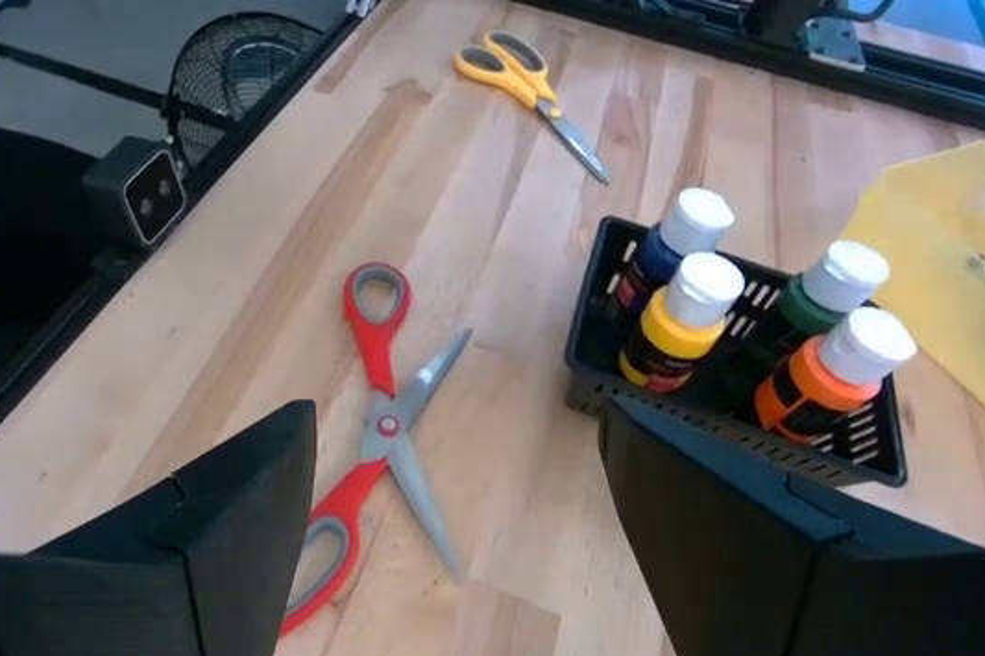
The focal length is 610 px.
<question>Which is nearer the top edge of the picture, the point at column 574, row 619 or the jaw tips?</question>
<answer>The jaw tips.</answer>
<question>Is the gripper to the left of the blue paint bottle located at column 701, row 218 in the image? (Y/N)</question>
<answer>Y.</answer>
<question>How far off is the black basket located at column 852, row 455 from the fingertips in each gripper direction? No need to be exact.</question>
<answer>Right 198mm; down 100mm; forward 150mm.</answer>
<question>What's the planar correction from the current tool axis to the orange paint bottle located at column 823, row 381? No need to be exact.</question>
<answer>Right 163mm; down 54mm.</answer>
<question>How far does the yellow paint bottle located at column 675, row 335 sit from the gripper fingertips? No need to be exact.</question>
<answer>182mm.</answer>
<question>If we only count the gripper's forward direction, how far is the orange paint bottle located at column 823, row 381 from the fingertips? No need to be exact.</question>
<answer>135mm.</answer>
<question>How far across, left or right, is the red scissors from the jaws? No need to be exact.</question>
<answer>Left 25mm.</answer>
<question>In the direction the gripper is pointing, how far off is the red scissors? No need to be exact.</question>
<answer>156mm.</answer>
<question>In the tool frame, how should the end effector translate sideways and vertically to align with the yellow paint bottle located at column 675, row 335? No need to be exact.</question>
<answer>Right 101mm; down 37mm.</answer>
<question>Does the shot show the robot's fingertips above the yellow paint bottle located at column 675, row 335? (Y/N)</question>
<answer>N.</answer>
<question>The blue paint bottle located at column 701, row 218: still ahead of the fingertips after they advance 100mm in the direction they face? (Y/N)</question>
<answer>Y.</answer>
